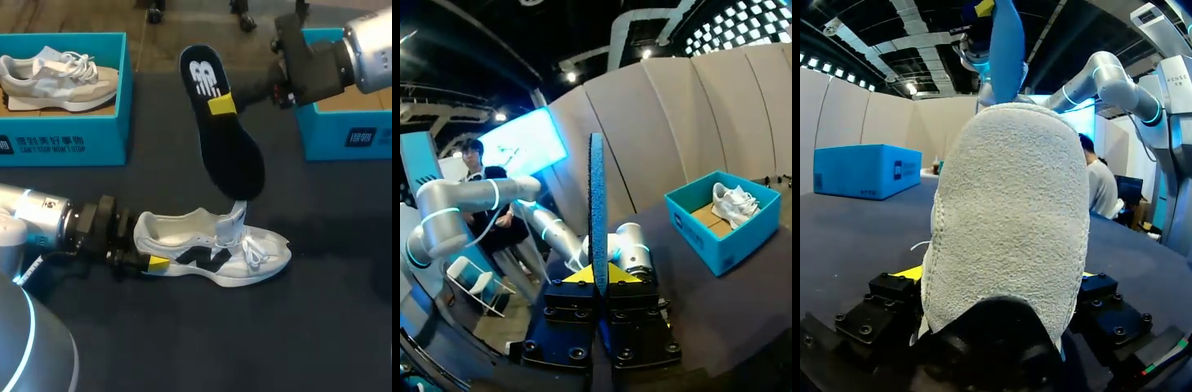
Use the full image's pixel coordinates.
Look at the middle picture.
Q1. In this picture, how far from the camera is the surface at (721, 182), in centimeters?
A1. I'd estimate 61.4 centimeters.

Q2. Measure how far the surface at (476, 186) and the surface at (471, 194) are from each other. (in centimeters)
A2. It comes to 3.5 centimeters.

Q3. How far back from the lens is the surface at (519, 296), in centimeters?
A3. The depth is 178.1 centimeters.

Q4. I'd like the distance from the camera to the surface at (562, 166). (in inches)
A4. About 78.2 inches.

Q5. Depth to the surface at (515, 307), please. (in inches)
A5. It's about 61.8 inches away.

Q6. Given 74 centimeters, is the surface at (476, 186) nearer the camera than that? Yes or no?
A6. Yes.

